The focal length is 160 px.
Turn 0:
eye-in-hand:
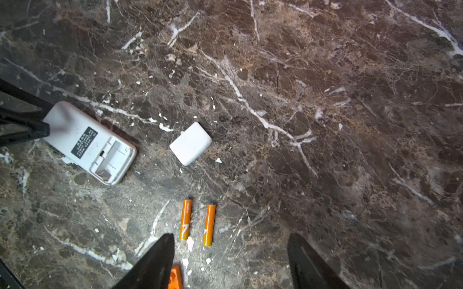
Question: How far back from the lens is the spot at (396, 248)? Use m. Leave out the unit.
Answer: 0.184

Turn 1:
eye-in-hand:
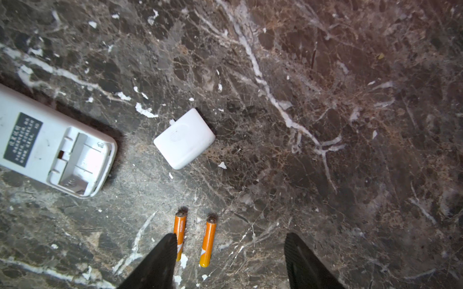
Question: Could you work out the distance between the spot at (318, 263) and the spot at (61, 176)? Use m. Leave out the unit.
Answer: 0.190

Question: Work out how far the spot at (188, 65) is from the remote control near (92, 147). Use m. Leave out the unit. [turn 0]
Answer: 0.165

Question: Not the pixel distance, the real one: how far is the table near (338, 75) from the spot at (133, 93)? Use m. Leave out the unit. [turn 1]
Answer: 0.198

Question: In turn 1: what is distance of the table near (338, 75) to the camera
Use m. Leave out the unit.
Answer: 0.162

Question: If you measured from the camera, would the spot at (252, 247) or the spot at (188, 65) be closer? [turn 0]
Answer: spot at (252, 247)

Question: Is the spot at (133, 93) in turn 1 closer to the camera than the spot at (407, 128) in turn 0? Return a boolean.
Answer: True

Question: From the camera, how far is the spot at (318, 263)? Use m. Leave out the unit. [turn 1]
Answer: 0.067

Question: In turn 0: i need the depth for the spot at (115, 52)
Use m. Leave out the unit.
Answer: 0.249

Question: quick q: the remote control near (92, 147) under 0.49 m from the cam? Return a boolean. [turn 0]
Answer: True

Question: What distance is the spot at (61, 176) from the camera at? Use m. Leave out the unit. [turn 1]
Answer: 0.135

